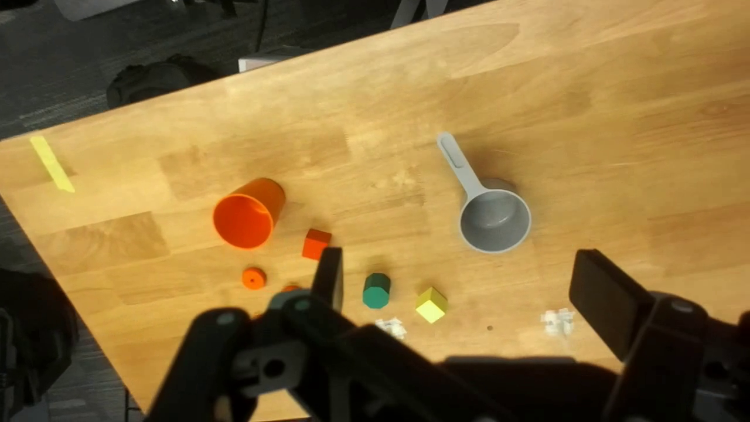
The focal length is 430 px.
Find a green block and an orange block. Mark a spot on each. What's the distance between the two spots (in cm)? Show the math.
Green block: pixel (376, 293), depth ~ 60.6 cm
Orange block: pixel (319, 238), depth ~ 60.0 cm
Difference in the image plane ~ 11.3 cm
Depth difference = 60.6 - 60.0 = 0.6 cm
Total distance = sqrt(difference in the image plane**2 + depth difference**2) = sqrt(11.3**2 + 0.6**2) = 11.3 cm
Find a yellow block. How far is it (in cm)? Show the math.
Pixel: (430, 300)
Opposite edges: (421, 295), (443, 315)
Apparent span = sqrt((443 - 421)**2 + (315 - 295)**2) = 30 px
Actual span ~ 4.3 cm
Depth = focal length * actual span / apparent span = 430 * 4.3 / 30 = 61.6 cm
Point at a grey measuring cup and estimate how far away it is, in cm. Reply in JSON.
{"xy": [495, 214], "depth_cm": 57.4}
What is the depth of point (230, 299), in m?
0.694
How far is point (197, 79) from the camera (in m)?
1.195
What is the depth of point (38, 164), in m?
0.626
